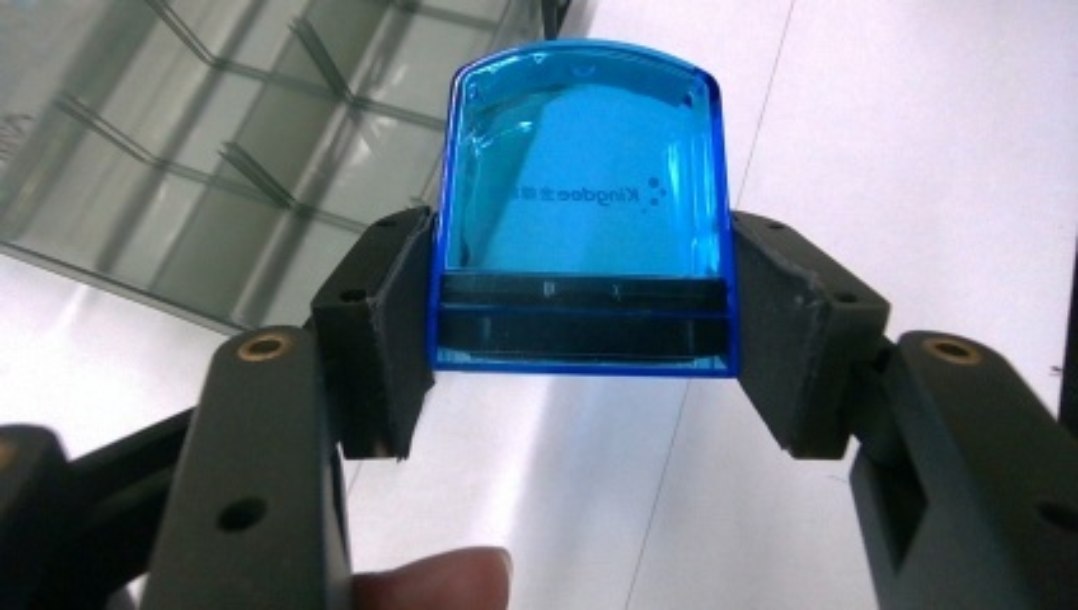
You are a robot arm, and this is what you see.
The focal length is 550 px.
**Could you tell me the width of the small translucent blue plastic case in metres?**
0.052

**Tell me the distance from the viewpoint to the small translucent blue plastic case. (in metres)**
0.094

